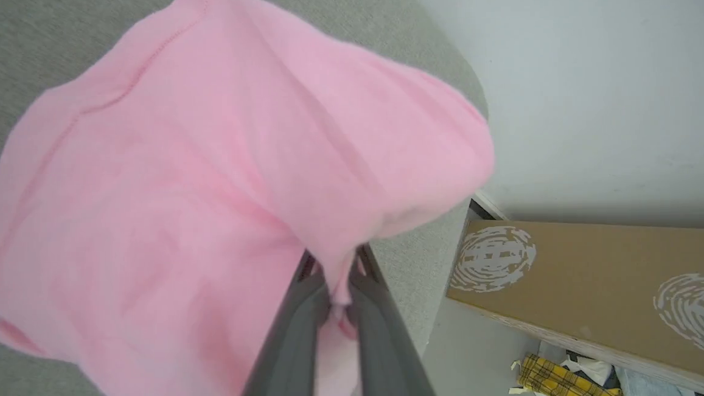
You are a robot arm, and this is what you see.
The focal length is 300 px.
Q: Determine whether the point at (661,86) is positioned at a distance of less than 300 millimeters from the camera.
A: no
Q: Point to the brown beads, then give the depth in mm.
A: not visible
